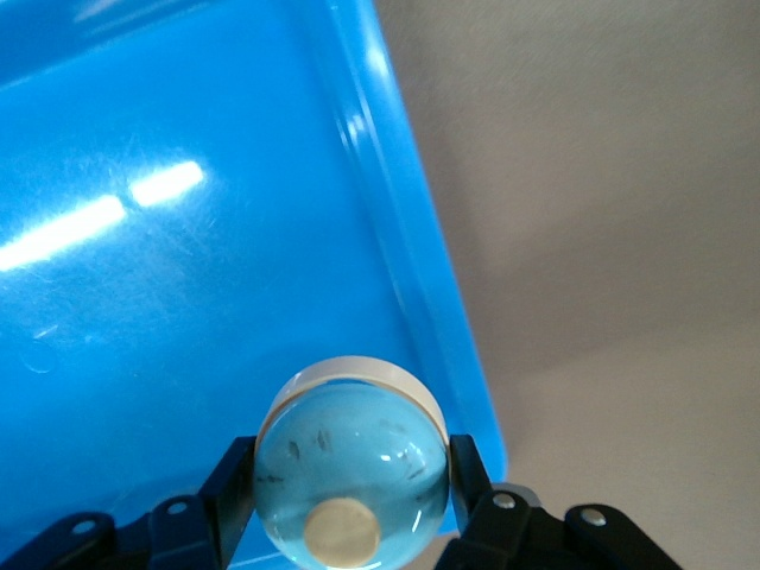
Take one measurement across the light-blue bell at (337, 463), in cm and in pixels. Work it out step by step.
Real span: about 5.6 cm
Opposite edges: (254, 463), (449, 463)
Span in the image = 449 - 254 = 195 px
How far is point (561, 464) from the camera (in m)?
0.24
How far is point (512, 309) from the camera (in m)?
0.21
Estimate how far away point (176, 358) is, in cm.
21.6
